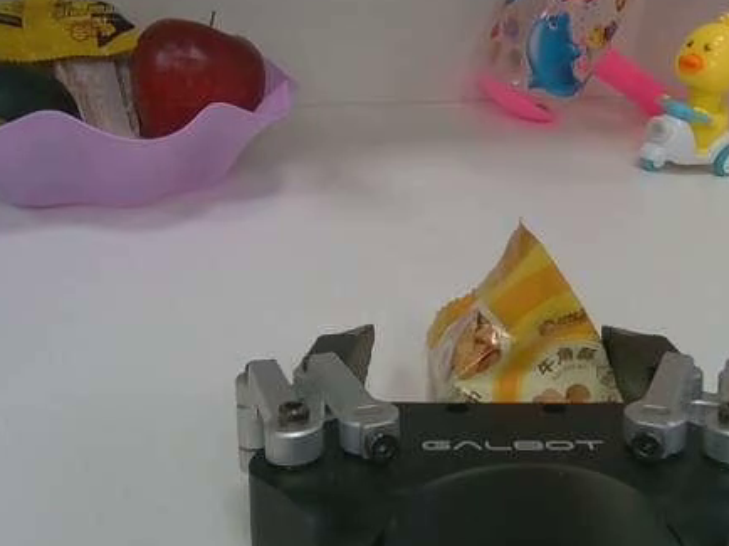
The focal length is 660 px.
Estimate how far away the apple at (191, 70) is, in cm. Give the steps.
True size: about 7.3 cm
Edges: (131, 84), (260, 56)
Size in pixels = sqrt((260 - 131)^2 + (84 - 56)^2) = 132 px
Distance = focal length * true size / size in pixels = 660 * 7.3 / 132 = 36.5 cm
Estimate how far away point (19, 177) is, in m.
0.293
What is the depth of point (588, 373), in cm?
17.6
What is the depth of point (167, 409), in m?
0.209
